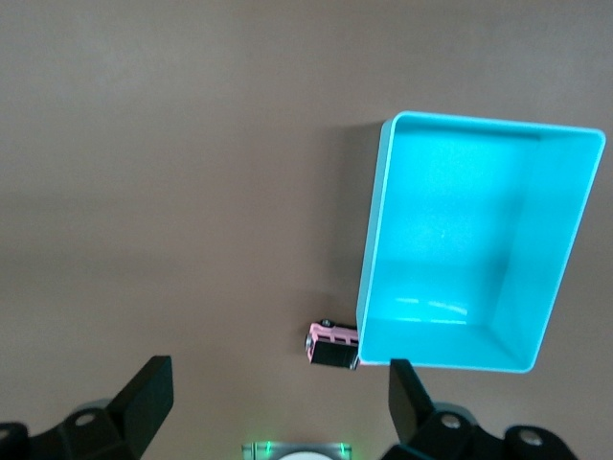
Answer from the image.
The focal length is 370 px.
Query: For my depth test, please say which of point 401,271 and point 171,67 is the farther object.
Result: point 401,271
Query: Find the distance between the bin at 459,249 and the camera. Measure in meters. No need to be exact.
Result: 0.55
Query: Tell which is farther away: point 278,169 or point 428,392.
Result: point 428,392
Query: I need to know: is point 182,321 over 0.4 m from the camera?
Result: Yes
Query: In this picture, how far from the camera is point 437,395? Measure in meters. No need to be exact.
Result: 0.63
Query: In this image, is point 250,186 over 0.21 m away from the camera?
Result: Yes
Query: how far is the bin at 459,249 from point 437,395 in real life
Measure in meters. No need to be exact.
Result: 0.27
Query: Between point 401,271 and point 428,392, what's the distance? Measure in meters. No need to be exact.
Result: 0.23
